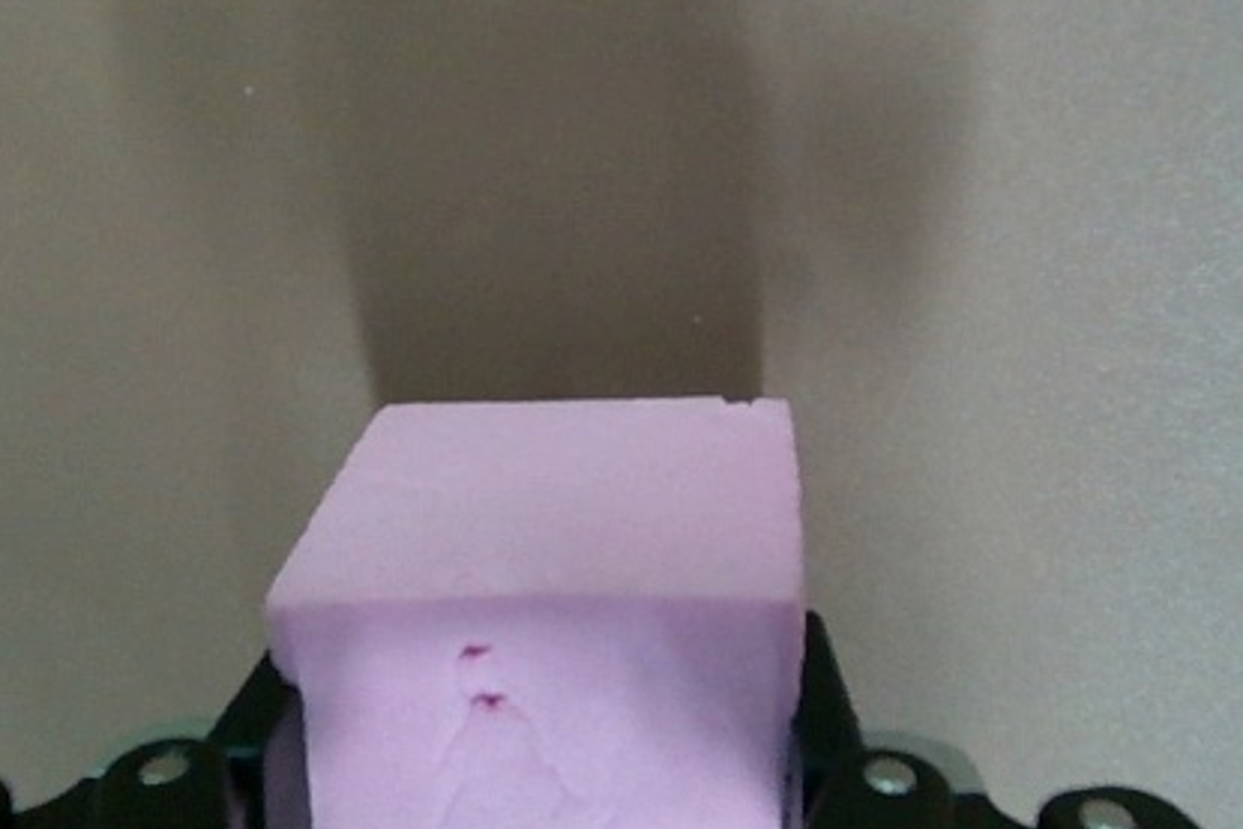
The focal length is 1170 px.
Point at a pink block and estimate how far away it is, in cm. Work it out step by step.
Location: (534, 612)
Endpoints: (298, 683), (795, 683)
Size in the image = 795 - 298 = 497 px
Actual size ~ 5.7 cm
Distance = focal length * actual size / size in the image = 1170 * 5.7 / 497 = 13.4 cm
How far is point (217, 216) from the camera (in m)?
0.221
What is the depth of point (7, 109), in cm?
22.7
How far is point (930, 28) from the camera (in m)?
0.180
